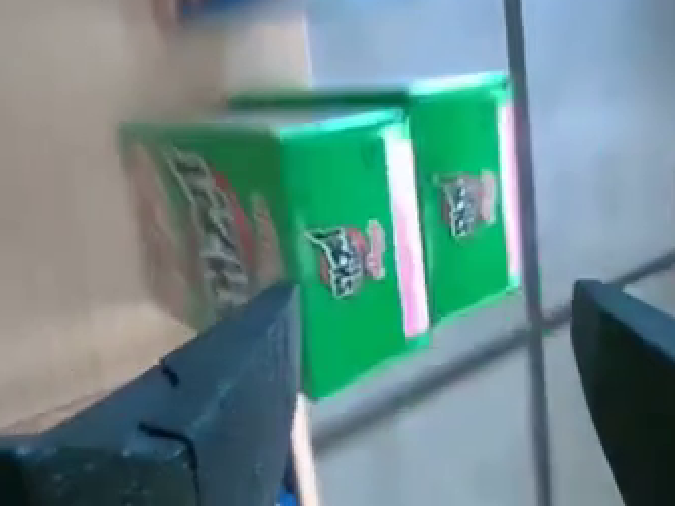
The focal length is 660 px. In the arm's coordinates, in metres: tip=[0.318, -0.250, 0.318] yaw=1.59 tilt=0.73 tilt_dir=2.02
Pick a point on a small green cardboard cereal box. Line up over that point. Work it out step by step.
Small green cardboard cereal box: at (319, 238)
Spot straight below the gripper: (117, 211)
Error right in the picture ~ 0.011 m
Error up in the picture ~ 0.004 m
Picture right, in the arm's axes = (cos(yaw), sin(yaw)) = (cos(1.59), sin(1.59)) = (-0.019, 1.000)
Picture up, in the arm's axes = (-sin(yaw), cos(yaw)) = (-1.000, -0.019)
Move = error right * picture right + error up * picture up = 0.011 * (-0.019, 1.000) + 0.004 * (-1.000, -0.019) = (-0.004, 0.011) m
Target = tip + move = (0.318, -0.250) + (-0.004, 0.011) = (0.314, -0.239) m
Distance to move = sqrt((-0.004)**2 + 0.011**2) = 0.012 m
Lined up already (within 0.02 m)? 0.012 < 0.02, so yes
